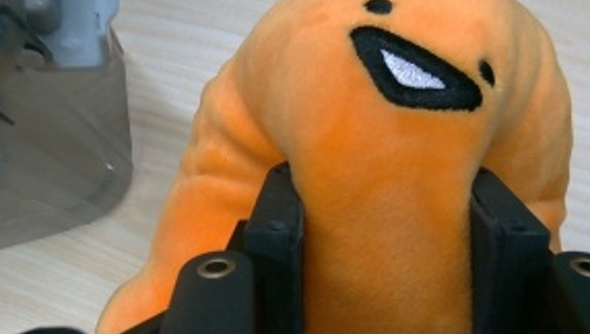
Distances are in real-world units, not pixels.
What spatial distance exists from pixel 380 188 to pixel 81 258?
0.206 m

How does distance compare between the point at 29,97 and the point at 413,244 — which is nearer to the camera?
the point at 413,244

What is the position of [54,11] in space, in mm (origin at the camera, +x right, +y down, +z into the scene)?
(-80, -52, 158)

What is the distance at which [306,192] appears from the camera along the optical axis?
8.2cm

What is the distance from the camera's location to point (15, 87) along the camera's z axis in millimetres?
149

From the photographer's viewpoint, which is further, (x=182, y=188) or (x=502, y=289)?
(x=182, y=188)

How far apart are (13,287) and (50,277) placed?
0.018m

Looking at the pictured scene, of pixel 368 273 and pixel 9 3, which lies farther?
pixel 9 3

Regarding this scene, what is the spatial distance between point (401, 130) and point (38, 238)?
0.754 ft

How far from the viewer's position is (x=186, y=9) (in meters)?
0.293

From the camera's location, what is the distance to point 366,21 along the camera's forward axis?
0.081m

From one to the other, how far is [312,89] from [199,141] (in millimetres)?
47

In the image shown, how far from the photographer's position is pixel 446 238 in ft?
0.255

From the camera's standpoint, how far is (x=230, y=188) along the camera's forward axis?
10.8 cm

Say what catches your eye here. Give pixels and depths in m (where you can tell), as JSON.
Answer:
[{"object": "bin", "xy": [3, 104]}, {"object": "plush toy", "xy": [397, 186], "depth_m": 0.077}]

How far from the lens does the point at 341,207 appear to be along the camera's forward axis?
0.078m

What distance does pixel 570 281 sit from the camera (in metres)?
0.061

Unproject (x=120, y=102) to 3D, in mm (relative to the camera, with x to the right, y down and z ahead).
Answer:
(-94, -36, 254)
